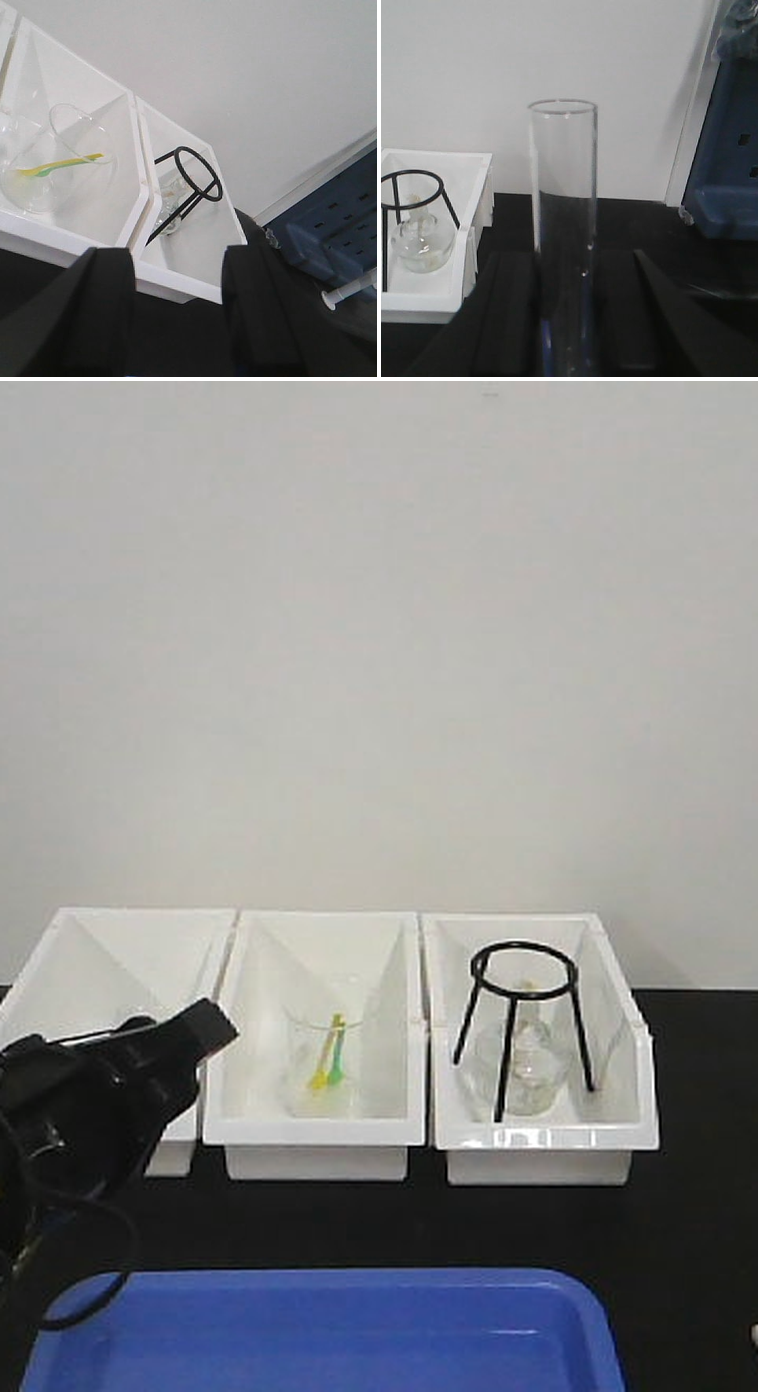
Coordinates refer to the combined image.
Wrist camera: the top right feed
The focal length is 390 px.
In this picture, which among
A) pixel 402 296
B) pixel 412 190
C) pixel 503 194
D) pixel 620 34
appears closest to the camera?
pixel 402 296

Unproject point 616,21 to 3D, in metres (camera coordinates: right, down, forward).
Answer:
(0.064, -0.226, 0.525)

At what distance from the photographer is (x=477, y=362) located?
7.0 centimetres

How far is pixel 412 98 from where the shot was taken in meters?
0.59

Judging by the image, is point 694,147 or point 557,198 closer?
point 557,198

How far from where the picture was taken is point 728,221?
57.3 cm

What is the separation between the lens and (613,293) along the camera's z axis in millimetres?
93

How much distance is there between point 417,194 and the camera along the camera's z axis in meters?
0.49

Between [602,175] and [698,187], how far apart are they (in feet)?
0.51

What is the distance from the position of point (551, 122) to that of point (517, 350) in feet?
0.18

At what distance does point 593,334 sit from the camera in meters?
0.10

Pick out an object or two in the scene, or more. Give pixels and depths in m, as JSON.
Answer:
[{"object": "test tube", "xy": [563, 196], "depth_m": 0.102}, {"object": "small round flask", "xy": [416, 240], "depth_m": 0.482}]

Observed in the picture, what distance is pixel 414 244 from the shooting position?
480 mm

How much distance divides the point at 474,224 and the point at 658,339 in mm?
404

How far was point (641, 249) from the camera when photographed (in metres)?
0.58

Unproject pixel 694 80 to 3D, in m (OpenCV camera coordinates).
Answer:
(0.181, -0.157, 0.567)

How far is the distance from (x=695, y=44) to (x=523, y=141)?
0.29 m

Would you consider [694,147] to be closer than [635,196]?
Yes
